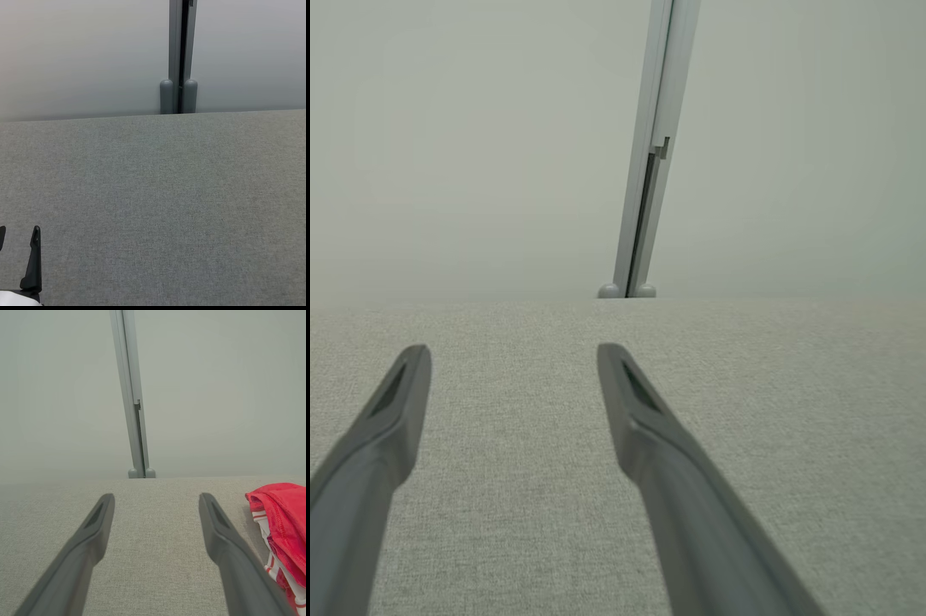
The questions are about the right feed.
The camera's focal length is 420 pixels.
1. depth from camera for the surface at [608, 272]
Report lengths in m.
0.836
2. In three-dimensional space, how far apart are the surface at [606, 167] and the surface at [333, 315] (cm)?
51.1
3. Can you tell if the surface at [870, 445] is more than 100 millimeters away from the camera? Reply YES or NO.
YES.
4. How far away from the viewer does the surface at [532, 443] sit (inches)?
10.4
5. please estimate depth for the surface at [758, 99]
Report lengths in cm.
75.1
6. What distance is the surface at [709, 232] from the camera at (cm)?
84.4
